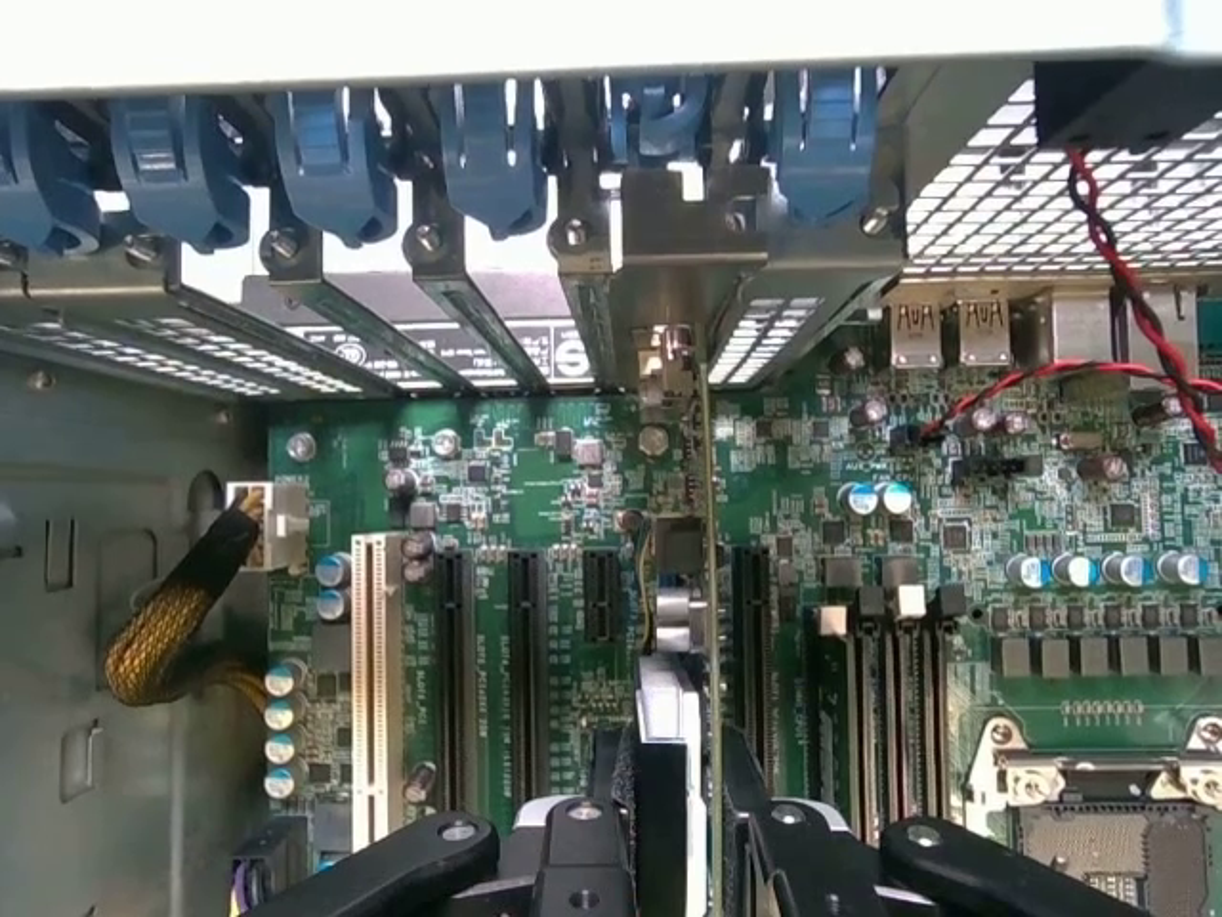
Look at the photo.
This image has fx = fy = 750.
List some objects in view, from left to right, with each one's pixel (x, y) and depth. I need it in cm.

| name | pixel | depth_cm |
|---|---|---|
| blue plastic latch | [48, 205] | 9.4 |
| blue plastic latch | [178, 169] | 9.1 |
| blue plastic latch | [331, 148] | 8.9 |
| blue silver capacitor | [333, 604] | 20.6 |
| blue silver capacitor | [335, 570] | 20.7 |
| white PCI slot | [377, 612] | 19.9 |
| black PCIe slot | [455, 625] | 20.9 |
| blue plastic latch | [495, 176] | 9.1 |
| black PCIe slot | [527, 625] | 20.8 |
| black RAM slot | [602, 579] | 20.4 |
| blue plastic latch | [653, 121] | 9.3 |
| black PCIe slot | [755, 713] | 20.5 |
| blue plastic latch | [823, 128] | 8.7 |
| blue silver capacitor | [856, 499] | 20.2 |
| green motherboard | [995, 635] | 20.5 |
| red and black wire | [1083, 188] | 9.9 |
| blue silver capacitor | [1121, 570] | 19.9 |

